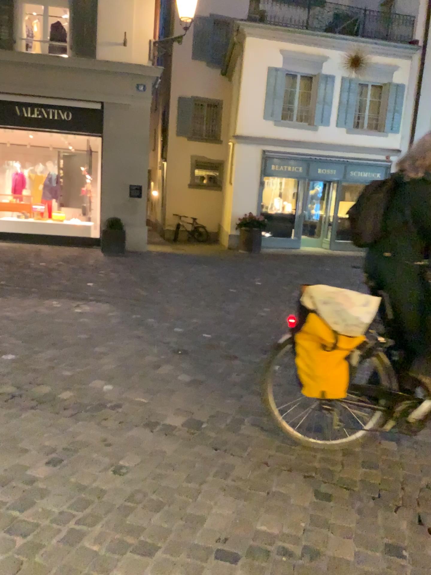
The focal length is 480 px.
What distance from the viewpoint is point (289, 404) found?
9.34 ft

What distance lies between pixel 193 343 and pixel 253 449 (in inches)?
69.3

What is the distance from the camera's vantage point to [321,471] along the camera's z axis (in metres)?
2.40

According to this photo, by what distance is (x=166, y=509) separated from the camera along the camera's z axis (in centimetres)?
202

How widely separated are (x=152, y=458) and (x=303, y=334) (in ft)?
3.22

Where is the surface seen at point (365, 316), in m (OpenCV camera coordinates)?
(0.64, 0.15, 2.02)

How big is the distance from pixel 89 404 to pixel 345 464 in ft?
5.08

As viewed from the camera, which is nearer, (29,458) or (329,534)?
(329,534)

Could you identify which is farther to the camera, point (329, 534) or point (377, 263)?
point (377, 263)

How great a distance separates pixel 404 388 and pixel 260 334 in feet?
7.07

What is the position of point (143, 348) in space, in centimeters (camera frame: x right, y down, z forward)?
(-60, 57, 406)

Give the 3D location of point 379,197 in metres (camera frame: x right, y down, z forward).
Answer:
(0.80, -0.41, 2.34)

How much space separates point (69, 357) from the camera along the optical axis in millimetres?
3725

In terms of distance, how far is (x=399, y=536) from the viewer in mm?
1979

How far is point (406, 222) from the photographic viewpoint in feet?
7.36

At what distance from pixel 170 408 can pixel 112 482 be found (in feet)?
2.77

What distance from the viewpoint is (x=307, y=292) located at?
2223 mm

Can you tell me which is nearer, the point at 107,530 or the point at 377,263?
the point at 107,530

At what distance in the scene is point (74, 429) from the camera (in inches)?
105

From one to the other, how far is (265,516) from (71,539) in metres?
0.79

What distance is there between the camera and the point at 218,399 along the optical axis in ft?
10.4
